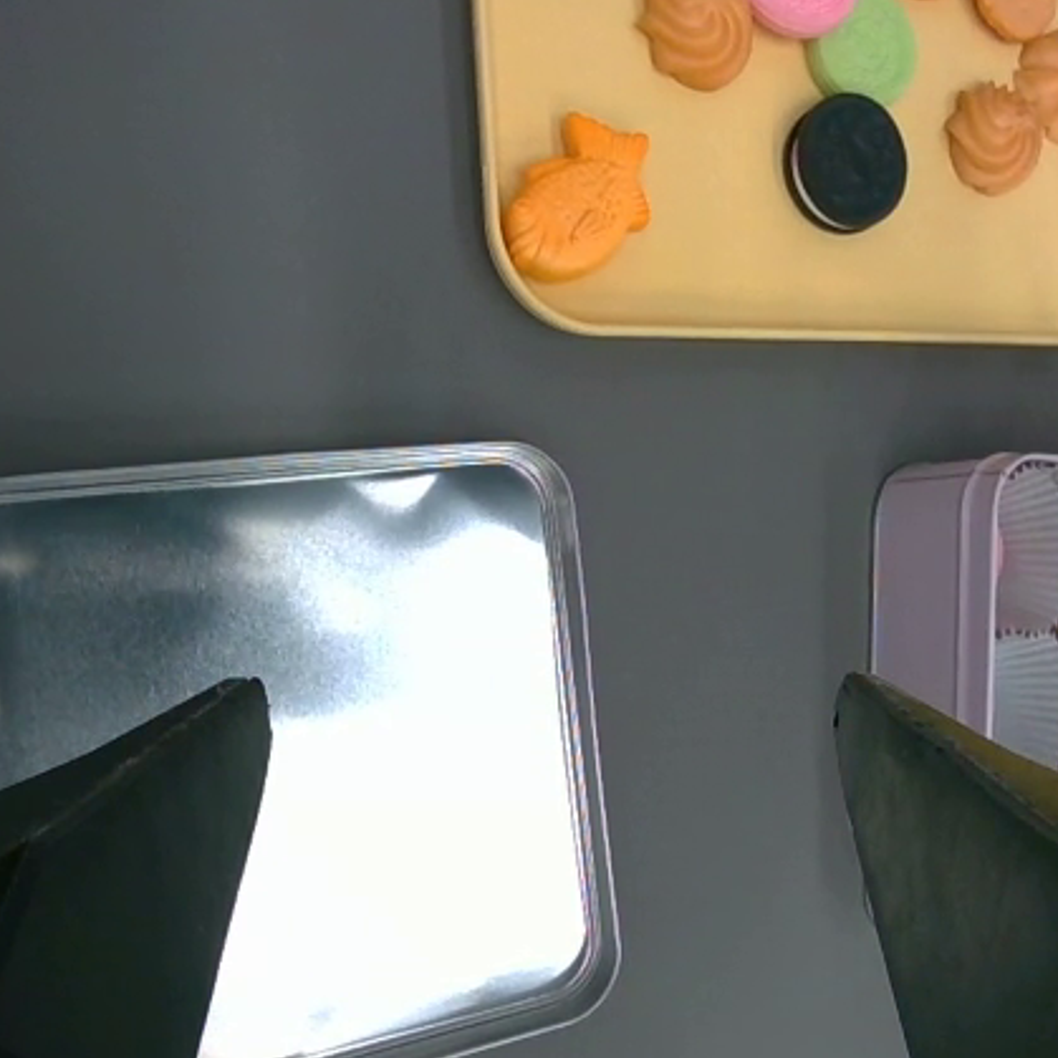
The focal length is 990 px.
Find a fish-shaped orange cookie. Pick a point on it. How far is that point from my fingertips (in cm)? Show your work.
Where the fingertips would meet: at (549, 702), depth ≈ 14.9 cm
Fish-shaped orange cookie: at (579, 195), depth ≈ 30.1 cm
Forward = object depth - fingertip depth = 30.1 - 14.9 = 15.2 cm
Right of the fingertips ≈ 1.0 cm
Down from the fingertips ≈ -13.5 cm
Distance = √(forward² + right² + down²) = √(15.2² + 1.0² + (-13.5)²) = 20.4 cm
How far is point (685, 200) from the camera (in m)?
0.33
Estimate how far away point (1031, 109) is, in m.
0.37
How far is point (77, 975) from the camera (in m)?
0.09
